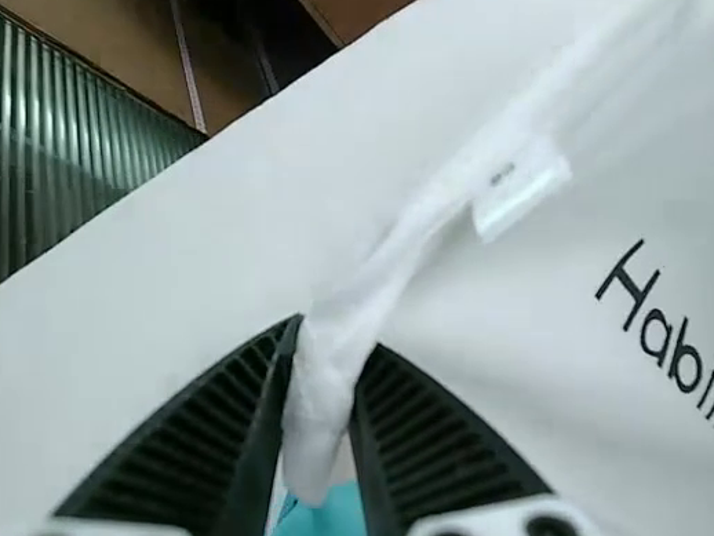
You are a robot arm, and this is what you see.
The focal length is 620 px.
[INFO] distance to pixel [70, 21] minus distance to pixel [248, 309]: 90.6 centimeters
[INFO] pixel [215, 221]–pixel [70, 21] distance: 111.2 centimeters
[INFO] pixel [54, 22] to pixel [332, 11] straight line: 64.4 centimeters
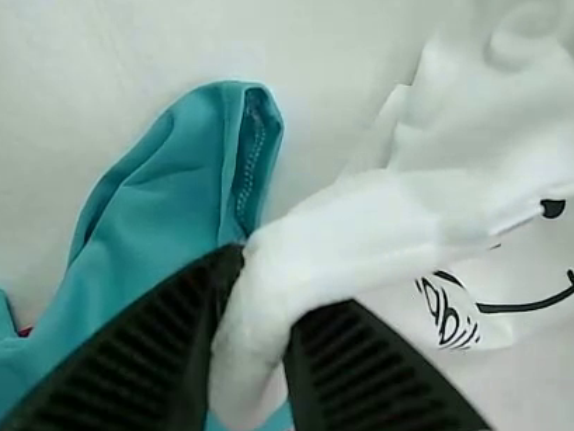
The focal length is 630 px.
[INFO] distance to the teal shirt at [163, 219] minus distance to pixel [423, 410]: 17.0 centimeters
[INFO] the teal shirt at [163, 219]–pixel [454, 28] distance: 13.7 centimeters
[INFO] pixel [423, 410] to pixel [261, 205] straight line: 16.9 centimeters
